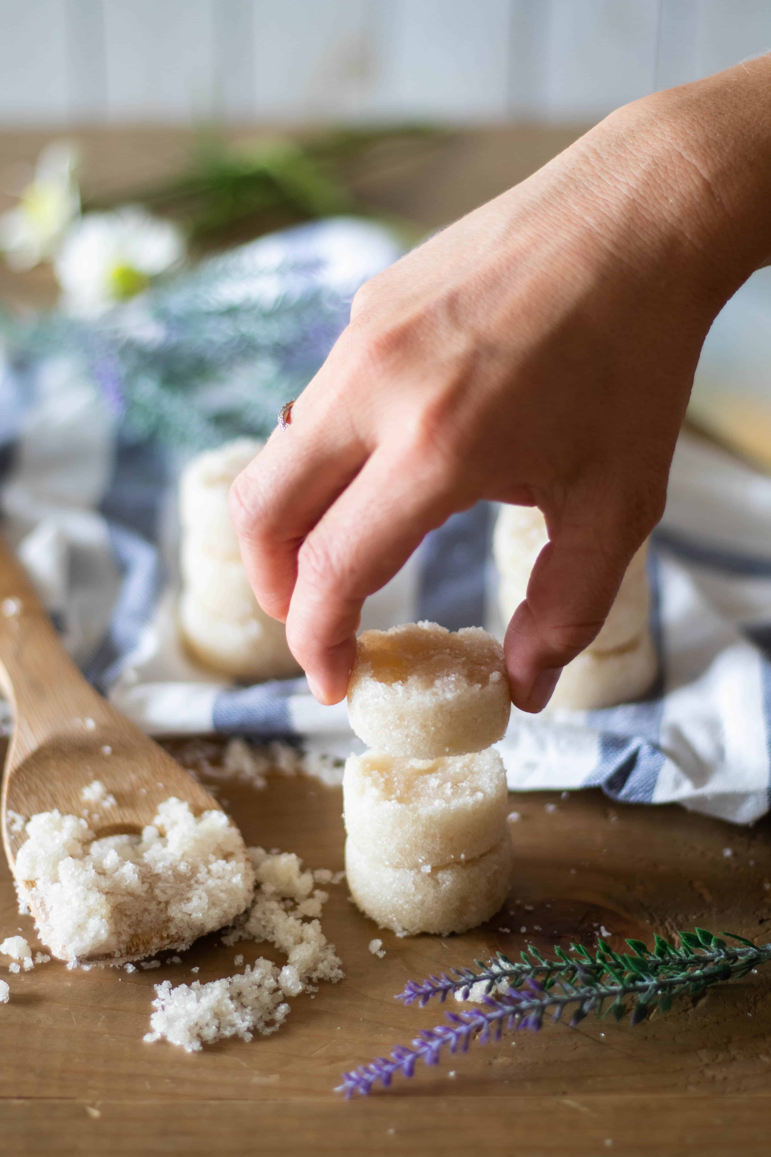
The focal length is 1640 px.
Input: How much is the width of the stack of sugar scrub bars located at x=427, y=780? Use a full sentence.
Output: The breadth of the stack of sugar scrub bars located at x=427, y=780 is about 4.0cm.
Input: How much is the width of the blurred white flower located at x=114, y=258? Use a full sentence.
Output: The breadth of the blurred white flower located at x=114, y=258 is about 5.7cm.
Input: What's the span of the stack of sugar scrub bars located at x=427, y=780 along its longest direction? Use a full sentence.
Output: The estimate for the length of the stack of sugar scrub bars located at x=427, y=780 is 7.6cm.
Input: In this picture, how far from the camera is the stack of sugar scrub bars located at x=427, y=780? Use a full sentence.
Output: The z-distance from the camera to the stack of sugar scrub bars located at x=427, y=780 is 41.6cm.
